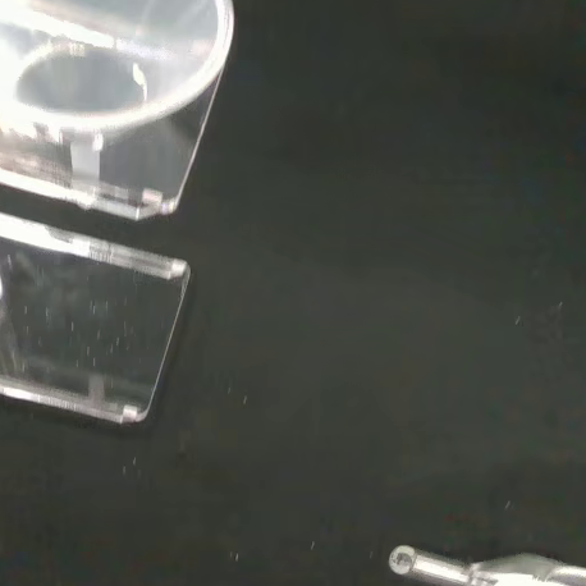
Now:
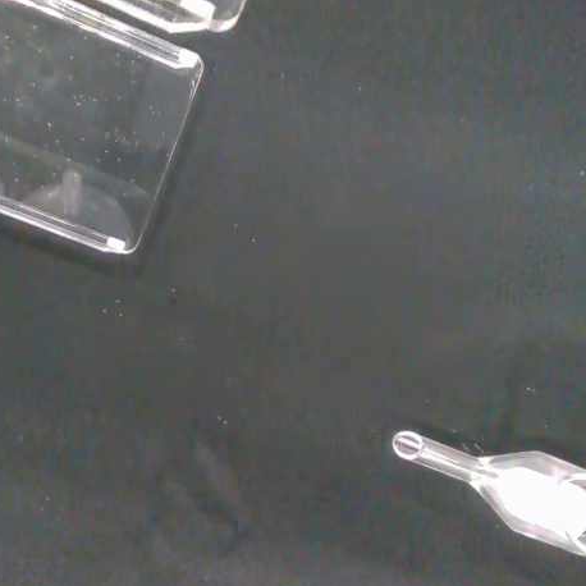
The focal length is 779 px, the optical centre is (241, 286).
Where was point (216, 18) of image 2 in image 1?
[163, 202]
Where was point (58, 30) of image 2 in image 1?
[76, 261]
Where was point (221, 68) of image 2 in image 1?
[205, 272]
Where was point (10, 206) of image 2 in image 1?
[42, 394]
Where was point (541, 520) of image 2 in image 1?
out of view
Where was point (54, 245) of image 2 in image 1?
[79, 420]
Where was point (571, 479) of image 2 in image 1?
[553, 574]
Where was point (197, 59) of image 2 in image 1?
[185, 266]
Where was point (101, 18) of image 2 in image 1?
[109, 247]
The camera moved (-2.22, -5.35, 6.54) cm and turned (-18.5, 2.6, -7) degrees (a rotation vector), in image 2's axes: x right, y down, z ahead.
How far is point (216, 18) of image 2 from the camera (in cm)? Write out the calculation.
Same point in image 1: (163, 202)
Lens distortion: small
Corrected for the turn = (163, 202) rotated by (18.5, -2.6, 7) degrees = (146, -85)
Shift in y = -85 - 18 = -103 px
Pixels from centre = -85 - 286 = -371 px
Depth = (focal length × move down - pixels from centre × move ahead) / shift = (779 × (-5.35) - (-371) × 6.54) / (-103) = (-4167.65 - (-2426.34)) / (-103) = -1741.31 / (-103) = 16.9 cm
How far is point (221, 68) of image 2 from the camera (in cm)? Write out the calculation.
Same point in image 1: (205, 272)
Lens distortion: small
Corrected for the turn = (205, 272) rotated by (18.5, -2.6, 7) degrees = (184, 3)
Shift in y = 3 - 68 = -65 px
Pixels from centre = 3 - 286 = -283 px
Depth = (focal length × move down - pixels from centre × move ahead) / shift = (779 × (-5.35) - (-283) × 6.54) / (-65) = (-4167.65 - (-1850.82)) / (-65) = -2316.83 / (-65) = 35.6 cm
